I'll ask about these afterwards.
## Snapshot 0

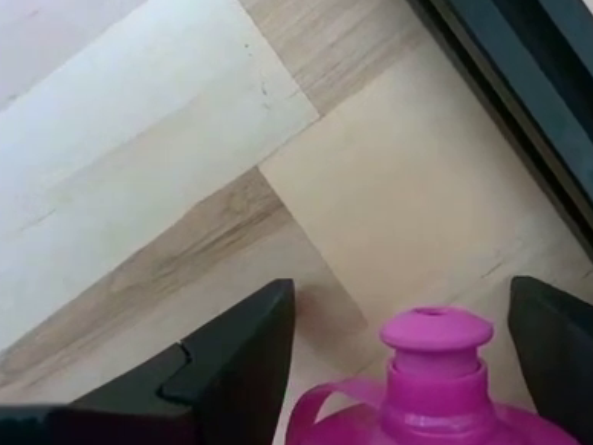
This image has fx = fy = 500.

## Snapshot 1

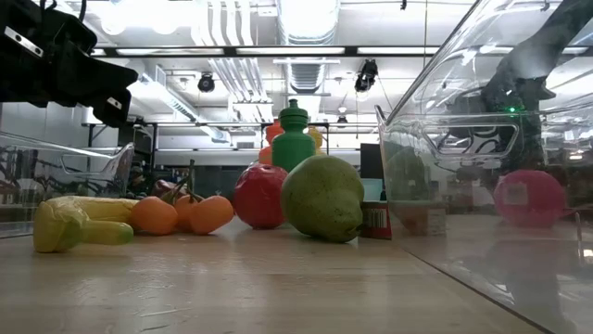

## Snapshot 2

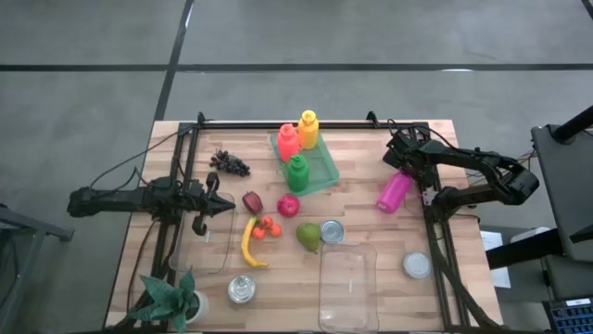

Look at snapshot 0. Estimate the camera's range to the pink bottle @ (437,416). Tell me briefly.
Roughly 6.4 cm from the viewpoint.

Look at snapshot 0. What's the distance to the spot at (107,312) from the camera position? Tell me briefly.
12.2 cm.

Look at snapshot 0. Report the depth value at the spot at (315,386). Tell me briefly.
Around 11.5 cm.

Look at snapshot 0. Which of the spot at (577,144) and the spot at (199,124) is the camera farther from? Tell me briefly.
I think the spot at (199,124).

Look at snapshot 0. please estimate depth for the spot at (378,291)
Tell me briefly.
Looks like 11.2 cm.

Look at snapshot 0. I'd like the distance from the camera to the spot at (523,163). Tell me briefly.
It's 10.5 cm away.

